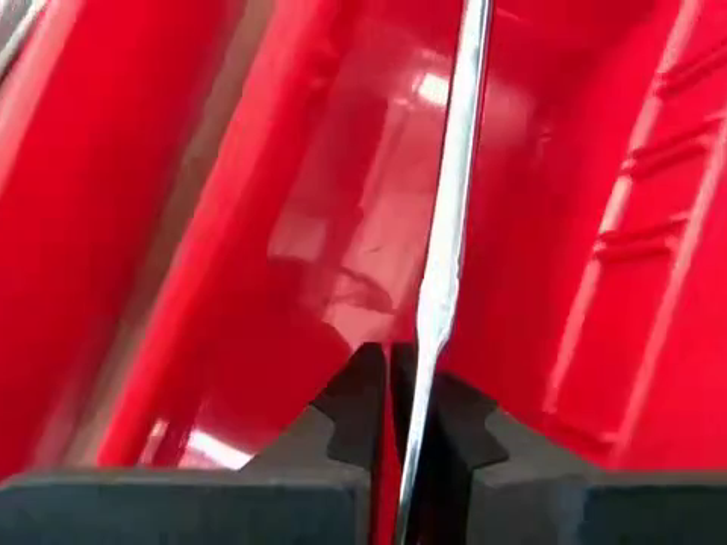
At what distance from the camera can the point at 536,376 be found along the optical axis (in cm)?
12.1

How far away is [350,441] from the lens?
6.1cm

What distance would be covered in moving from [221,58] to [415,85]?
0.063 meters

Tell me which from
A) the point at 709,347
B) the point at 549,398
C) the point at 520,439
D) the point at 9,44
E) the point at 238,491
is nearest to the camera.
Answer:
the point at 238,491

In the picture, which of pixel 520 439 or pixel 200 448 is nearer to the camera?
pixel 520 439

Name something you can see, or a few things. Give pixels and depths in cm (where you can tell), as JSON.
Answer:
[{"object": "knife", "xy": [449, 227]}, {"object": "red tray", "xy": [703, 227], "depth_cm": 9.9}]

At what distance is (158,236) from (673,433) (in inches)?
5.43

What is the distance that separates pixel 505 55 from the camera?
169 millimetres

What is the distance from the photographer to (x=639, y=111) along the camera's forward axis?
133mm

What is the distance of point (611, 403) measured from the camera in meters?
0.099

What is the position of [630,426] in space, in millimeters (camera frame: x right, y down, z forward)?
(50, 29, 93)

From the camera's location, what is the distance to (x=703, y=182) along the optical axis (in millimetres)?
103

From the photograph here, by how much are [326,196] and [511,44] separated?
0.271 ft

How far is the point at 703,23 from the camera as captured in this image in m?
0.127

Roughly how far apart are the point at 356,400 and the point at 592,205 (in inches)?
3.68

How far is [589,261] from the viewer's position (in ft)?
0.405

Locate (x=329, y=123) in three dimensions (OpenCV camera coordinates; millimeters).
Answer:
(-11, -49, 159)

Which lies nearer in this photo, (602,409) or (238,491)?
(238,491)
